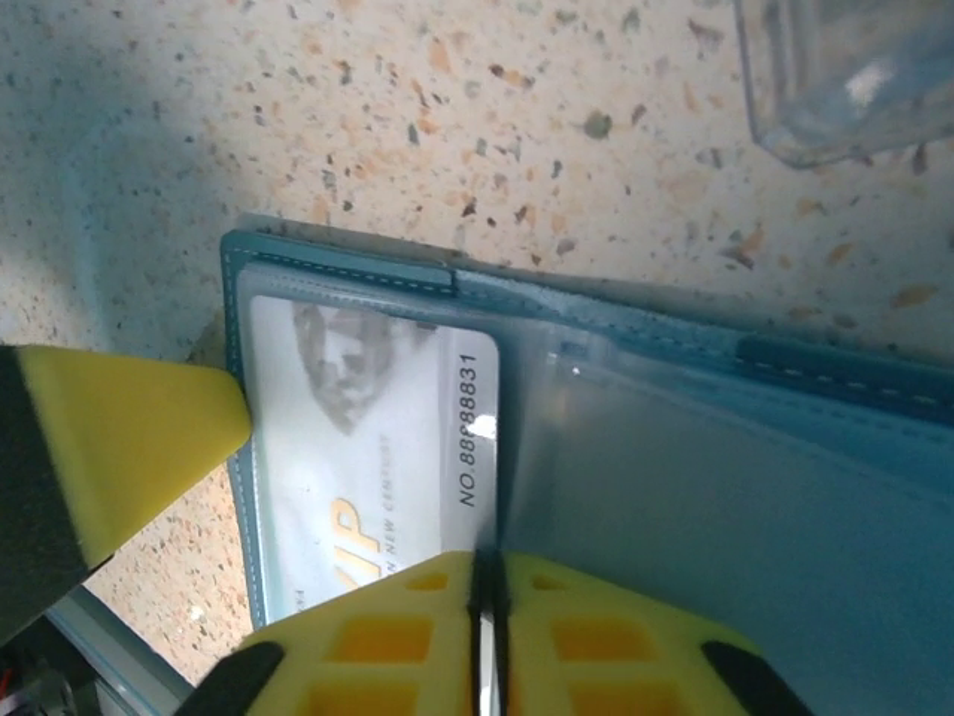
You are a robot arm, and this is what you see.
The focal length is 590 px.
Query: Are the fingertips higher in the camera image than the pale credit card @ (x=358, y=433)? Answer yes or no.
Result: no
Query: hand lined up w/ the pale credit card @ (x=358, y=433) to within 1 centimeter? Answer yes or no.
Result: no
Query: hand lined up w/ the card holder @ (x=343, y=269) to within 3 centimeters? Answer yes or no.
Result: no
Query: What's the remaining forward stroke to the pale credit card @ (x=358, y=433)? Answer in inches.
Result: approximately 0.8 inches
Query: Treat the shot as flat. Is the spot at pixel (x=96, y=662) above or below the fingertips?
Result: below
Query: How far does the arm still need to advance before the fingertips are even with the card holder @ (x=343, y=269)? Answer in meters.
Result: approximately 0.033 meters
